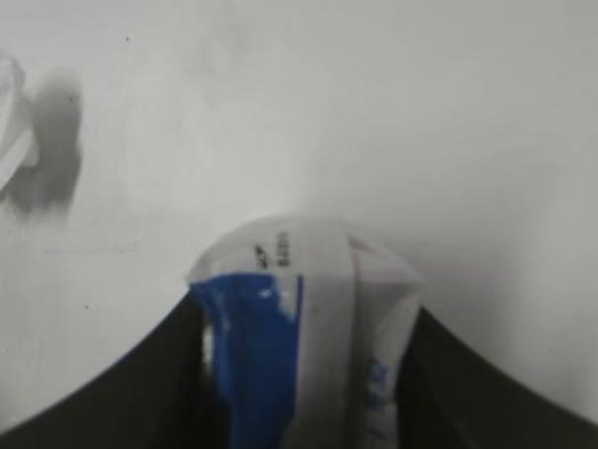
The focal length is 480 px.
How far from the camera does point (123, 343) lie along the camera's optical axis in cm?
17.7

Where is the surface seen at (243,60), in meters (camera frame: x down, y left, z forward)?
(-0.058, 0.020, 0.171)

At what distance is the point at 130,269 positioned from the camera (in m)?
0.175

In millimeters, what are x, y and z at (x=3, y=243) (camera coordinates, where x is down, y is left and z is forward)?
(7, 103, 172)

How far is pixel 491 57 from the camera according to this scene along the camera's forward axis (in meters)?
0.175

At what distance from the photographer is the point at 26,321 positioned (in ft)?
0.572

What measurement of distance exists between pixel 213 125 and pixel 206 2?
0.043 m

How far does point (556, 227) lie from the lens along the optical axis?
7.09 inches

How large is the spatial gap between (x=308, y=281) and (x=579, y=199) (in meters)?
0.147

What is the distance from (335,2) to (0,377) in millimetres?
178

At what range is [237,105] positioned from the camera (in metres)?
0.172

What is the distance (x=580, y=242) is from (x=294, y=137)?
0.371 ft

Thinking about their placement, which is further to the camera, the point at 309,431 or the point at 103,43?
the point at 103,43

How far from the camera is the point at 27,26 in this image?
0.548ft

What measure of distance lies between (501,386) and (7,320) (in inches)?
6.58

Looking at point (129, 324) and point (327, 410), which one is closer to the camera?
point (327, 410)

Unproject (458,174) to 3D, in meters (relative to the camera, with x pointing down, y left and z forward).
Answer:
(-0.018, -0.058, 0.177)

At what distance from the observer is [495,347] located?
183mm

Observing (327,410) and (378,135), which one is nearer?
(327,410)

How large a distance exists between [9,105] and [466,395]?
14.5 centimetres

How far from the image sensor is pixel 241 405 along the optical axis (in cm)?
7.4
